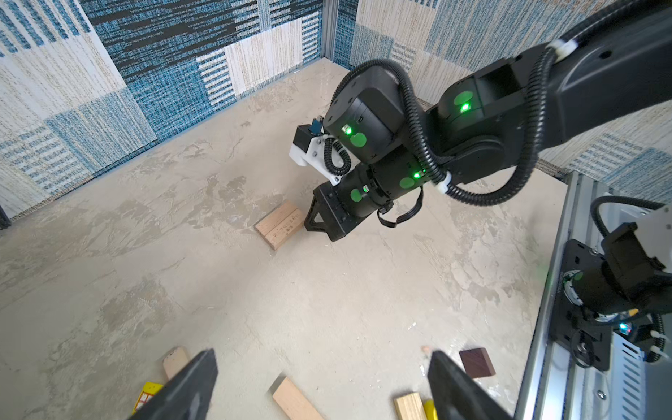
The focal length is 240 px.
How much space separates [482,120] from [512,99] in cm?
2.4

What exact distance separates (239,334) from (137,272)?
0.18 meters

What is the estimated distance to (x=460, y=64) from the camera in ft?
1.95

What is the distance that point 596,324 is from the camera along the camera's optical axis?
1.267 ft

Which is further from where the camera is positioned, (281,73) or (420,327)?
(281,73)

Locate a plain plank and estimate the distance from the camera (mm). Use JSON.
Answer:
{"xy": [297, 404], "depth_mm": 286}

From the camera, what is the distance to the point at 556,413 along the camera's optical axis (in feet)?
1.09

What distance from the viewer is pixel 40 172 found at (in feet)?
1.23

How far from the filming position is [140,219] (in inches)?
15.46

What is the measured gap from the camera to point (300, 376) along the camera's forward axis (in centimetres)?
31.2

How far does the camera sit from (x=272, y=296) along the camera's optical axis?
35.7 cm

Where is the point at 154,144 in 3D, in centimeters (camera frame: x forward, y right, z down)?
(50.2, -39.7, -13.3)

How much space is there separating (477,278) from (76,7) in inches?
28.30

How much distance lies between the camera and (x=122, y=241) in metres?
0.37

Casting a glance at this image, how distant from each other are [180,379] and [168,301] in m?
0.33

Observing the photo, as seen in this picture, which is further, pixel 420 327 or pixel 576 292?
pixel 576 292

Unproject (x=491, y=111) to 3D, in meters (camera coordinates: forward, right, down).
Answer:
(0.194, 0.121, -0.072)

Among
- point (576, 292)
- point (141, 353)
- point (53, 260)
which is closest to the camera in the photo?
point (141, 353)
